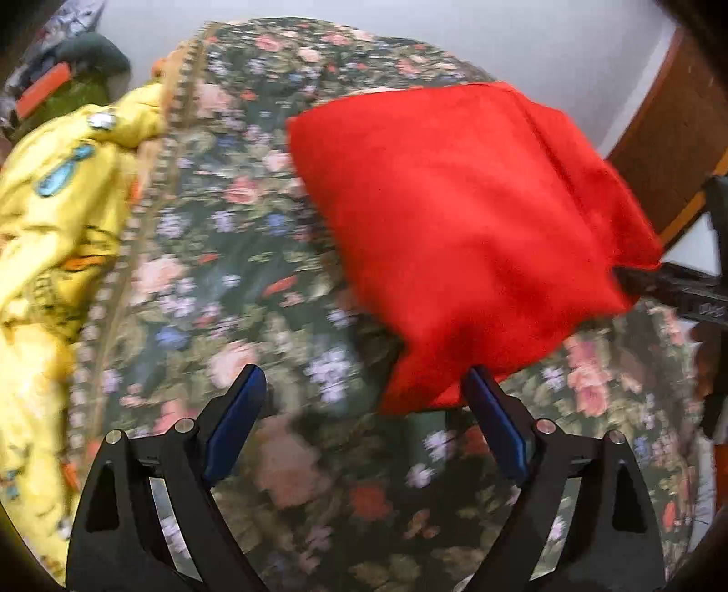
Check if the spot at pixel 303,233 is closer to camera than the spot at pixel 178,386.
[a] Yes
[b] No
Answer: b
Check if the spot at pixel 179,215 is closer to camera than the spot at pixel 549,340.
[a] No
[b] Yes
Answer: a
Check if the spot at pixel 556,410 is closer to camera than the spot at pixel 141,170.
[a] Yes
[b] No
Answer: a
